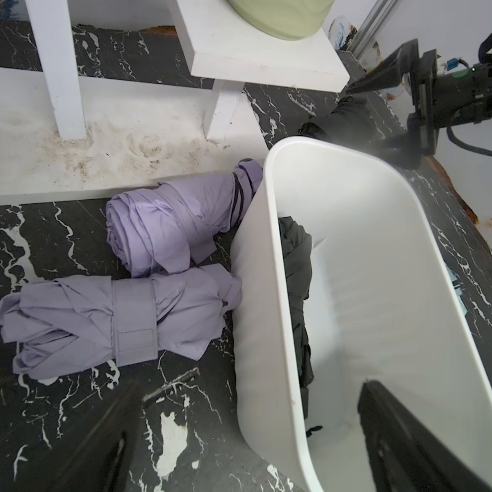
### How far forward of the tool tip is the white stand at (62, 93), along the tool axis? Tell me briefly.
206 mm forward.

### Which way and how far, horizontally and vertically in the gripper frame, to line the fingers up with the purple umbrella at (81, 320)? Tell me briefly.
Move 116 mm to the left and 43 mm down.

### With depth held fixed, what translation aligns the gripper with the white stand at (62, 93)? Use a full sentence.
165 mm to the left and 87 mm up should do it.

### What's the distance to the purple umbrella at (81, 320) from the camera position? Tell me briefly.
188 mm or so.

